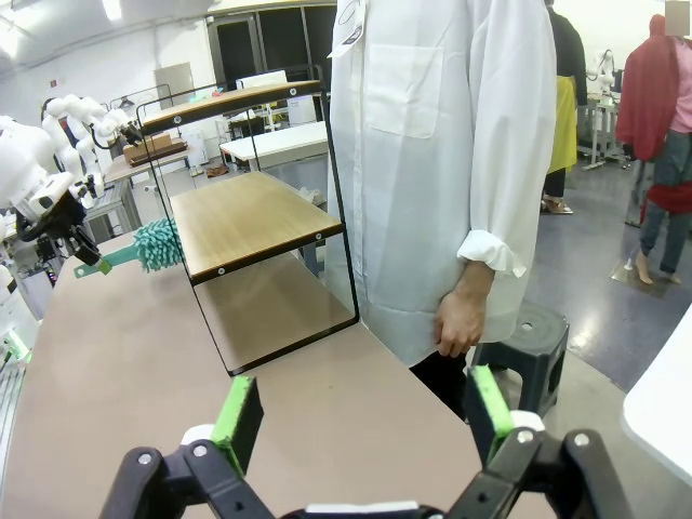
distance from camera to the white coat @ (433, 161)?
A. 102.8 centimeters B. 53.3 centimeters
B
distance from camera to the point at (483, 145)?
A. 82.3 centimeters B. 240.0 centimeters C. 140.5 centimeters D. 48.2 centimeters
D
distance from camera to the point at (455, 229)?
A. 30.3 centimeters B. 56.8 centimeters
B
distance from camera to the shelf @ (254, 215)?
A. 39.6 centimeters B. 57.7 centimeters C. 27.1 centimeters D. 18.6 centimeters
B
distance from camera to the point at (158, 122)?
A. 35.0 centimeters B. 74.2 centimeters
A
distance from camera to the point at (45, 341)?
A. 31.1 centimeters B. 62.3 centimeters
B
